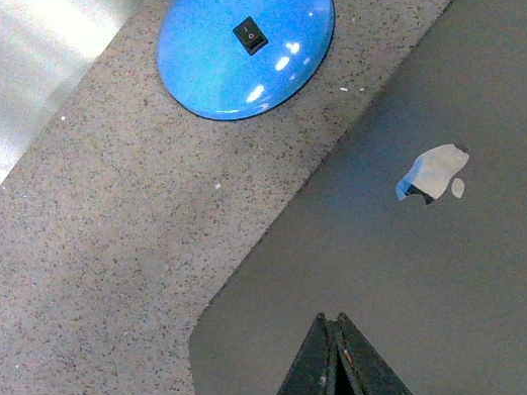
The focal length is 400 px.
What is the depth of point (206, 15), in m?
0.283
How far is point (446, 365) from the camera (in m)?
0.209
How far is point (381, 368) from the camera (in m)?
0.078
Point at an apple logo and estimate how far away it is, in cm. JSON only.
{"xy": [431, 176], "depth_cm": 23.5}
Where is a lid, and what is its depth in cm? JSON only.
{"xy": [208, 61], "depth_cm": 28.2}
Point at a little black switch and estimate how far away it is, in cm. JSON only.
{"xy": [251, 36], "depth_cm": 26.1}
